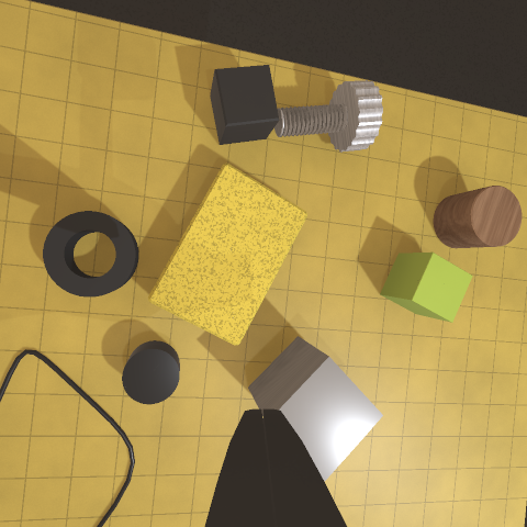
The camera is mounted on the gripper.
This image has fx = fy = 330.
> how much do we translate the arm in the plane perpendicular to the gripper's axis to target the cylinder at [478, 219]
The end effector points straight at the cylinder at [478, 219] after shifting 174 mm right and 62 mm up.
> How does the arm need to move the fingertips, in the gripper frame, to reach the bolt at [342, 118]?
For the tool tip to get to the bolt at [342, 118], move it 66 mm right, 134 mm up and 140 mm forward.
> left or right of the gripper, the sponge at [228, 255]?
To center on the sponge at [228, 255], the arm must translate left.
